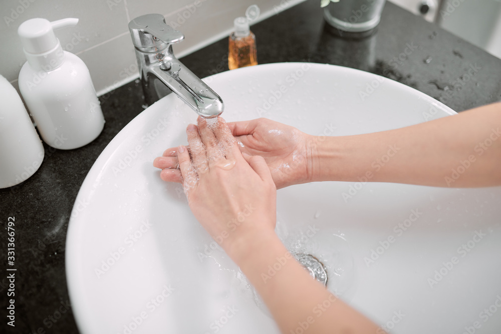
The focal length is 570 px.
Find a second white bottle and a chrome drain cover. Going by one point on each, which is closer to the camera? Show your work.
Second white bottle: pixel (57, 87), depth ≈ 60.6 cm
Chrome drain cover: pixel (313, 267), depth ≈ 67.3 cm
Depths: 60.6 < 67.3
Closer: second white bottle
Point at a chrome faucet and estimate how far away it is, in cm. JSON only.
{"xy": [169, 67], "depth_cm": 65.4}
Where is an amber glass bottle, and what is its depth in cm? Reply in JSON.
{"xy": [242, 45], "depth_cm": 75.2}
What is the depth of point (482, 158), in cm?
60.6
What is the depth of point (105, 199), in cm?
60.3
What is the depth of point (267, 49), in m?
0.823
